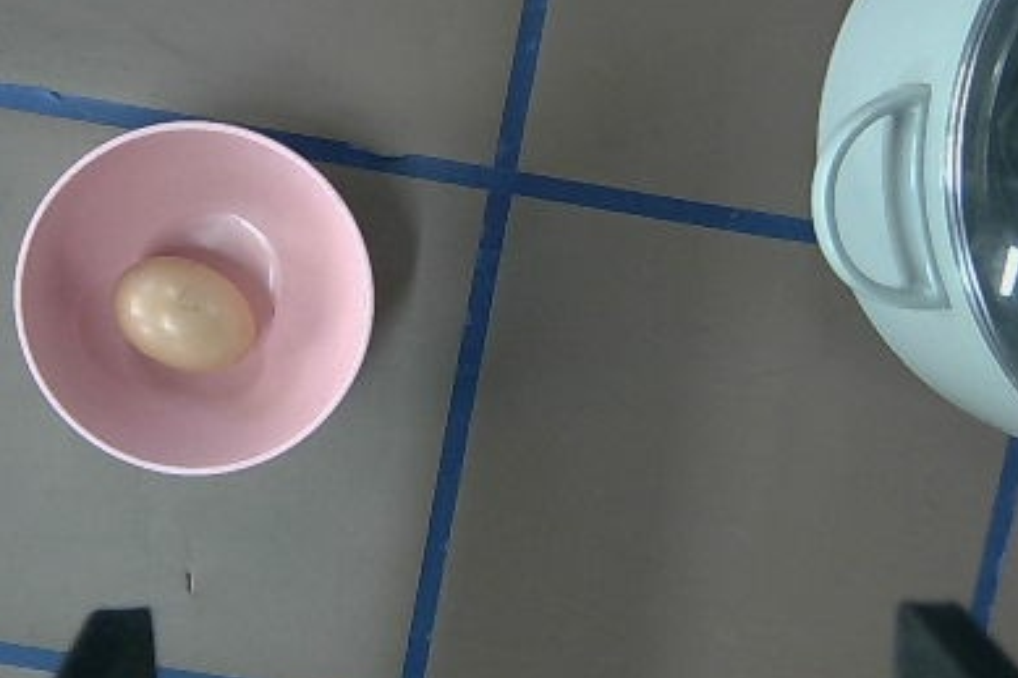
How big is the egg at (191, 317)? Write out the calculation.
Actual size ≈ 5.8 cm
Endpoints: (120, 282), (249, 347)
Size in pixels = √((249 − 120)² + (347 − 282)²) = 144 px
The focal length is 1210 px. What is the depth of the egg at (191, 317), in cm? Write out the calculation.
Depth = focal length × actual size / size in pixels = 1210 × 5.8 / 144 = 48.7 cm
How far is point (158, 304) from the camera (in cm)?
48.0
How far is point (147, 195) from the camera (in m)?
0.482
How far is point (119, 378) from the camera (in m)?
0.500
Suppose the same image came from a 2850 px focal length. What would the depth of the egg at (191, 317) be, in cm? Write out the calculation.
Depth = focal length × actual size / size in pixels = 2850 × 5.8 / 144 = 114.8 cm
